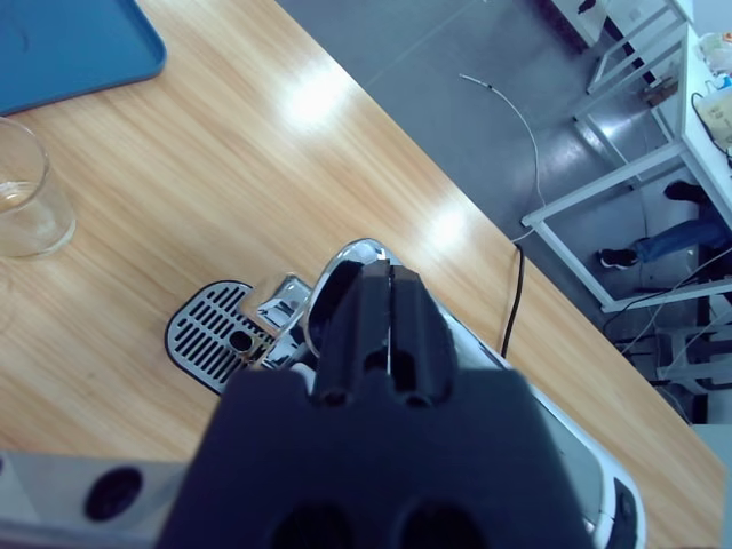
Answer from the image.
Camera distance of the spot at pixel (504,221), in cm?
173.9 centimeters
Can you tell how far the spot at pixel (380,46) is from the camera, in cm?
164.4 centimeters
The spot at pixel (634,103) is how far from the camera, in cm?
302.4 centimeters
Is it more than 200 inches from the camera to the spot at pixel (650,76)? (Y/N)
N
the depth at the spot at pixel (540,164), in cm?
203.4 centimeters
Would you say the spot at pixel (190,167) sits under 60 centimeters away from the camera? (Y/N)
Y
